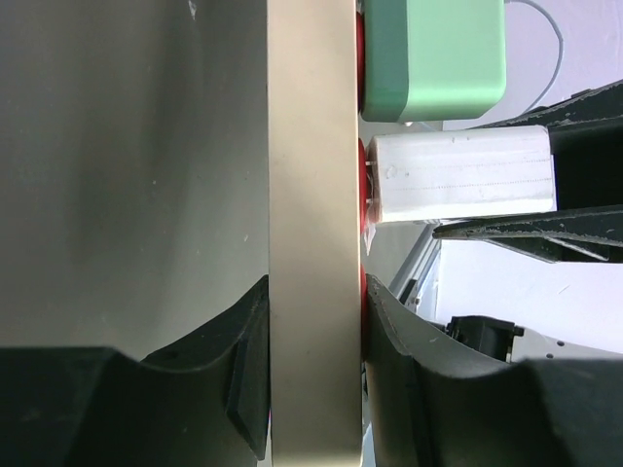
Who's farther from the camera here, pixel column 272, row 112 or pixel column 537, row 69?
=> Pixel column 537, row 69
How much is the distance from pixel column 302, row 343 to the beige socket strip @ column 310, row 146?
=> ~5.9 centimeters
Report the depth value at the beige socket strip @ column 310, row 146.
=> ~11.2 centimeters
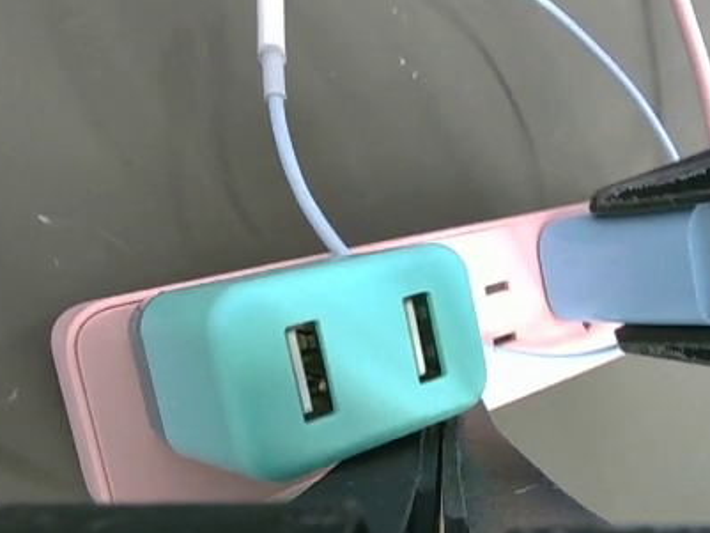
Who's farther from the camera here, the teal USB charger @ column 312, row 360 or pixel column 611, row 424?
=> Pixel column 611, row 424
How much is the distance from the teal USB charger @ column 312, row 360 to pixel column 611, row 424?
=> ~18.1 centimeters
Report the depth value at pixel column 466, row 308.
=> ~10.2 centimeters
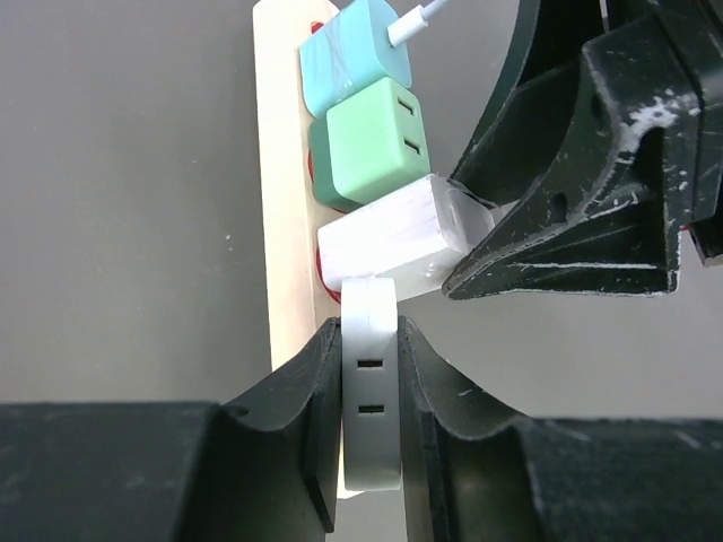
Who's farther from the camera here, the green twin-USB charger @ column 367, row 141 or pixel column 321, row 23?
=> Pixel column 321, row 23
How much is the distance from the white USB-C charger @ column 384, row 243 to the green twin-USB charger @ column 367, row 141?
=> ~4.2 centimeters
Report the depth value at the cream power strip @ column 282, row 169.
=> ~19.5 centimeters
